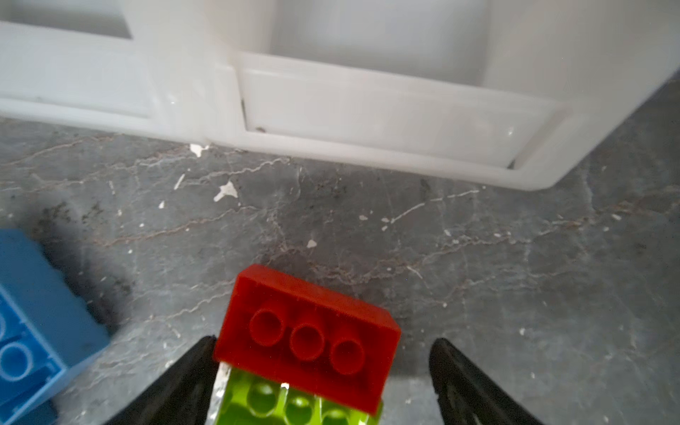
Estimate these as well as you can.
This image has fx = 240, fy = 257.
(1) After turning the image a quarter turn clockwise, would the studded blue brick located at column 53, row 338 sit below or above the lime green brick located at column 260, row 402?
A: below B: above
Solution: B
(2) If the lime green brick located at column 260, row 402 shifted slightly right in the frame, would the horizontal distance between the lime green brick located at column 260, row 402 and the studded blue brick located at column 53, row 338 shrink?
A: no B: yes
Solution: A
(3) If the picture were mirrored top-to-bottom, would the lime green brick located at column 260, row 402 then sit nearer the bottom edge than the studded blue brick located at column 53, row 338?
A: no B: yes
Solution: A
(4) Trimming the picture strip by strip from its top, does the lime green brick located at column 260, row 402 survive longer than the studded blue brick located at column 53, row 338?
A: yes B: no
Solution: A
